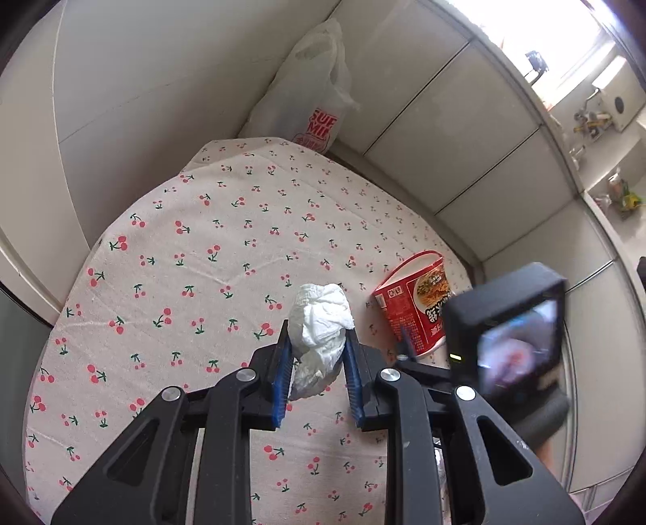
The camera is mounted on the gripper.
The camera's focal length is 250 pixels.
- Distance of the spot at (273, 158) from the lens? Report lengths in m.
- 0.323 metres
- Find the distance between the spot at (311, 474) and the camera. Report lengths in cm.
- 15.9 centimetres
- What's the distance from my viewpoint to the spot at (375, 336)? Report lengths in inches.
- 10.6 inches
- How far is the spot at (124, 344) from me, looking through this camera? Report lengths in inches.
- 5.5 inches
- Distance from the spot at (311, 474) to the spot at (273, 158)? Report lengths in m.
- 0.375 metres
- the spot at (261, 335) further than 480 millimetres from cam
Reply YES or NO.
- NO
